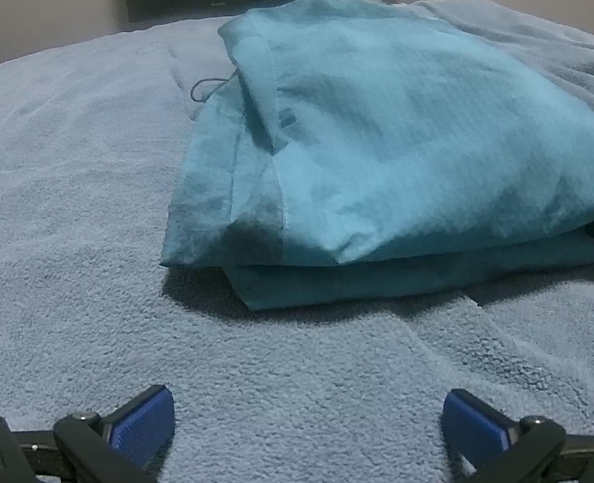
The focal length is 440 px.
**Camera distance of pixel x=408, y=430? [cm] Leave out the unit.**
15.4

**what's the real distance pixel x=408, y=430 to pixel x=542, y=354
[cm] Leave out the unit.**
7.7

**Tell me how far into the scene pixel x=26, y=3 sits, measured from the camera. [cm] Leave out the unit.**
160.9

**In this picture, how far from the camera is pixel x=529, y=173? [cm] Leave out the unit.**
20.5

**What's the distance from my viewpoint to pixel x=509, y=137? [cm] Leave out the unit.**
21.2

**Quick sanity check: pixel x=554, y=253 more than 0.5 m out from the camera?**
no

